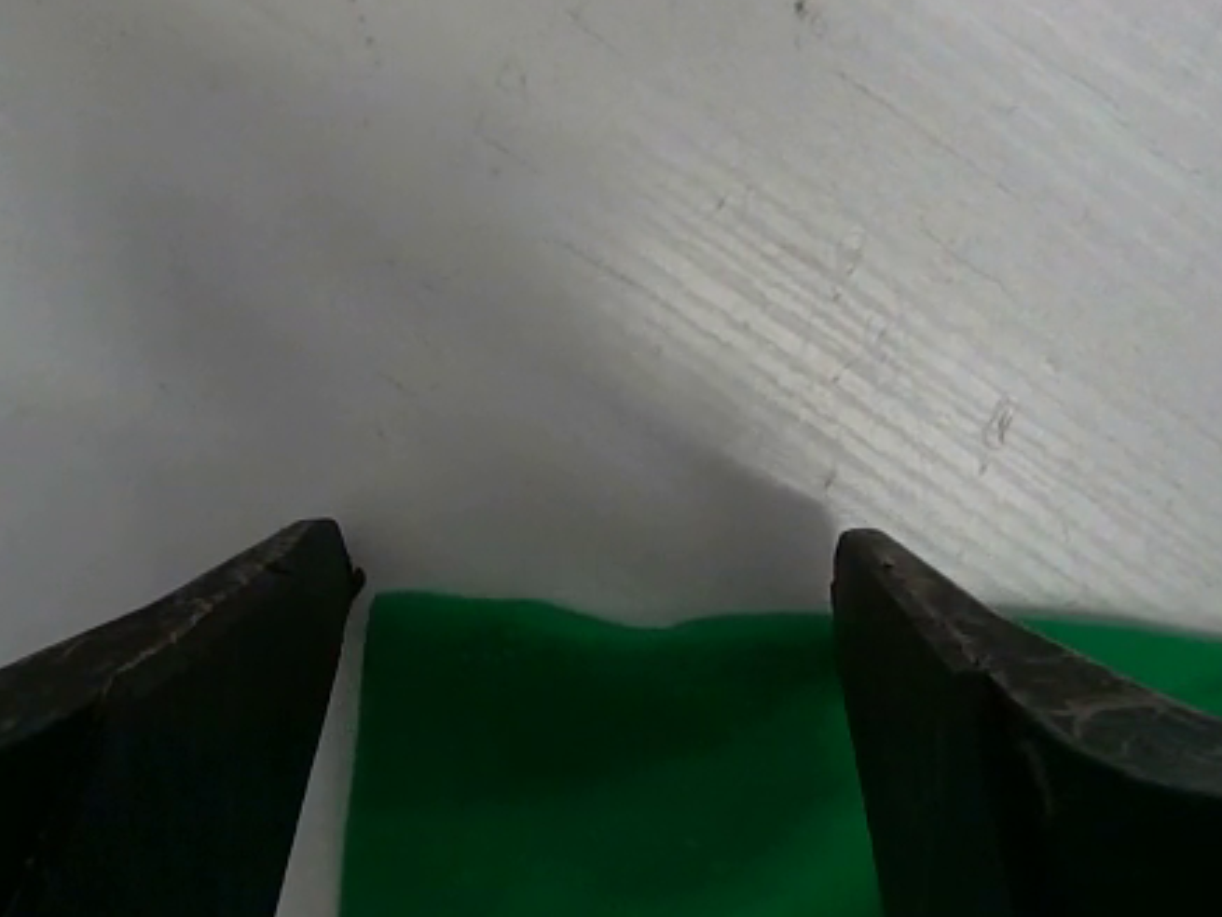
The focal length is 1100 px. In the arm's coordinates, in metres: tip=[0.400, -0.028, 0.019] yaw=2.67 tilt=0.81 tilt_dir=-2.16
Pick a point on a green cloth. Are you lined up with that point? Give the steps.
Green cloth: at (608, 859)
Spot straight below the gripper: (579, 545)
Gap right in the picture ~ 0.003 m
Gap up in the picture ~ -0.046 m
Picture right, in the arm's axes = (cos(yaw), sin(yaw)) = (cos(2.67), sin(2.67)) = (-0.891, 0.454)
Picture up, in the arm's axes = (-sin(yaw), cos(yaw)) = (-0.454, -0.891)
Move = gap right * picture right + gap up * picture up = 0.003 * (-0.891, 0.454) + (-0.046) * (-0.454, -0.891) = (0.018, 0.042) m
New position = tip + move = (0.400, -0.028) + (0.018, 0.042) = (0.418, 0.014) m
Distance to move = sqrt(0.018**2 + 0.042**2) = 0.046 m
Lined up (within 0.02 m)? 0.046 >= 0.02, so no
